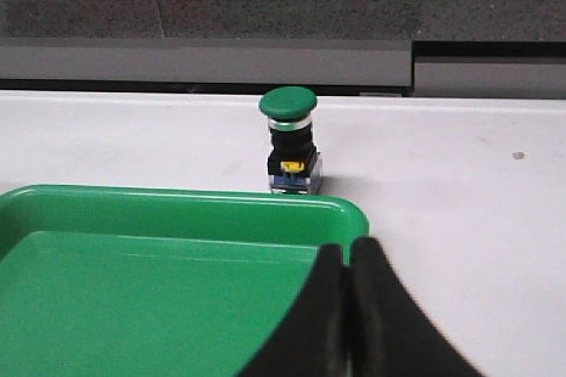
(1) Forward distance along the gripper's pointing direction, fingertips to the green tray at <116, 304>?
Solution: roughly 18.8 centimeters
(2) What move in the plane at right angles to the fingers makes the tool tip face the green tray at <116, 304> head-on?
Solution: left 13.4 centimeters / down 14.7 centimeters
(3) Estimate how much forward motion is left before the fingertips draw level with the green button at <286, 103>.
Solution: roughly 26.8 centimeters
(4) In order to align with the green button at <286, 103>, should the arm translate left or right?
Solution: left
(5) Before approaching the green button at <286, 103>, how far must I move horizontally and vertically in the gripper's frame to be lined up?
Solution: left 4.2 centimeters / down 5.3 centimeters
